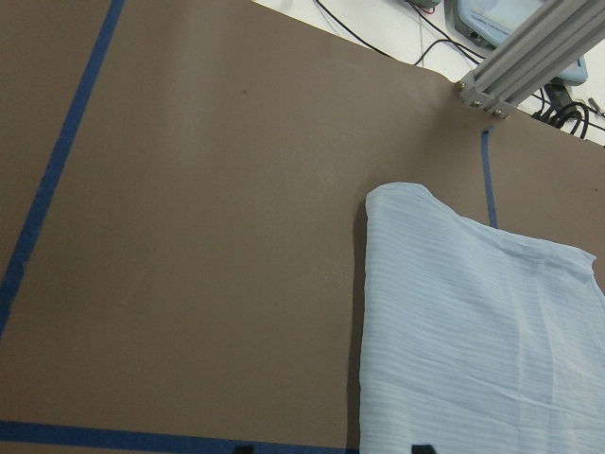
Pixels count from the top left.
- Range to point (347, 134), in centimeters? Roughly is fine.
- 43 cm
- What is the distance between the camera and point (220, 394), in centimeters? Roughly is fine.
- 29 cm
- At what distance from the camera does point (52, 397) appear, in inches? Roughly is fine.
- 10 in
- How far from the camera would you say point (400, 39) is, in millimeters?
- 694 mm
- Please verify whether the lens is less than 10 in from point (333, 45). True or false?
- false
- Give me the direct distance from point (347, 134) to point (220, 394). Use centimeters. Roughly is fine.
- 26 cm
